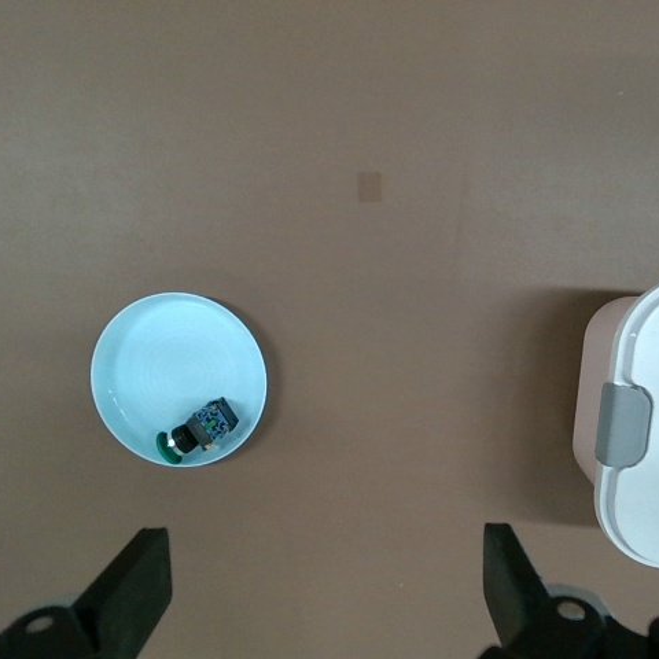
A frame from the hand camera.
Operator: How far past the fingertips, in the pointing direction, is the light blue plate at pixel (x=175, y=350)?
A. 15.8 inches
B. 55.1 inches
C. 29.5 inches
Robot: A.
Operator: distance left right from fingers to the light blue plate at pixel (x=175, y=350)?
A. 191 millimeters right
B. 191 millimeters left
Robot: B.
